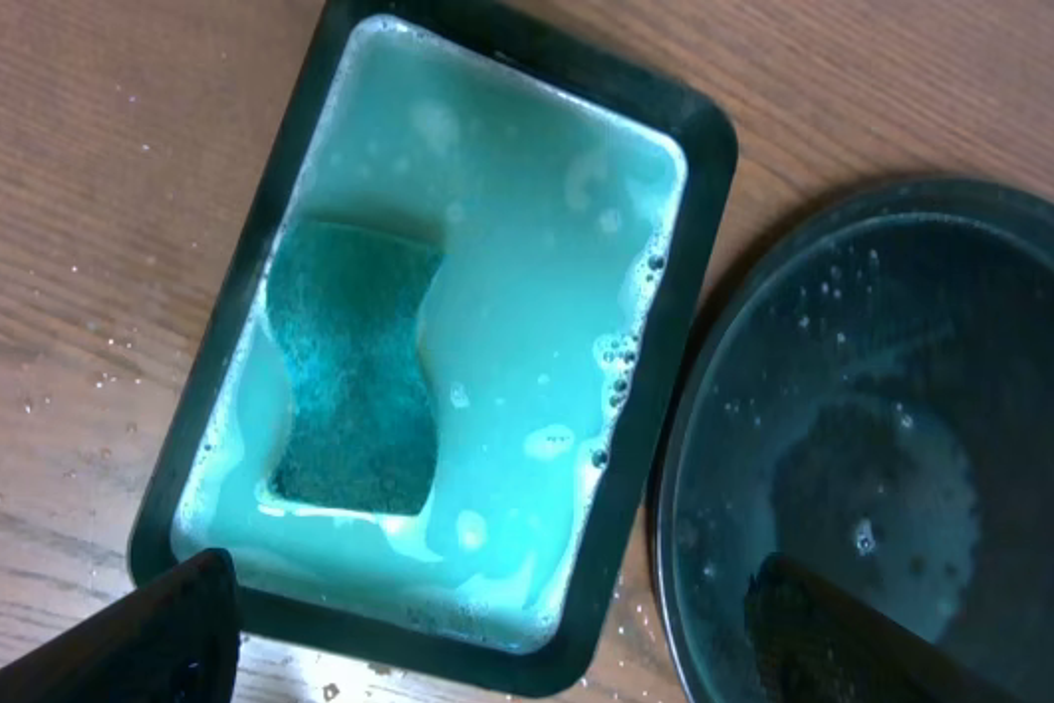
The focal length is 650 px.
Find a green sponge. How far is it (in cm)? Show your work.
Position in the image: (352, 275)
Edges: (347, 510), (355, 230)
Span in the image = √((355 − 347)² + (510 − 230)²) = 280 px
Actual span ≈ 11.1 cm
Distance from the camera = focal length × actual span ÷ span in the image = 650 × 11.1 ÷ 280 = 25.8 cm
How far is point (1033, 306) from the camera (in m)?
0.365
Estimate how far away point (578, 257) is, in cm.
30.4
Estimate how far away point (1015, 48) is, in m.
0.376
